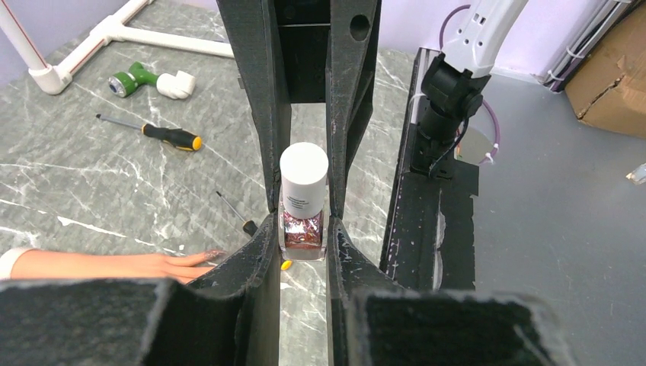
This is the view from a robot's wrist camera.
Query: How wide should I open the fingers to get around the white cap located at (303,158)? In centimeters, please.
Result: 1.4 cm
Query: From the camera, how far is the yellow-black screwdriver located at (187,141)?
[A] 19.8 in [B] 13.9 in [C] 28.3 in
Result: [A]
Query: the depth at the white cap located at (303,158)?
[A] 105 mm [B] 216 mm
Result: [A]
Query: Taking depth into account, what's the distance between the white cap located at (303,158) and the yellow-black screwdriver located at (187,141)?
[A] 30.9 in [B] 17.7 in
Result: [B]
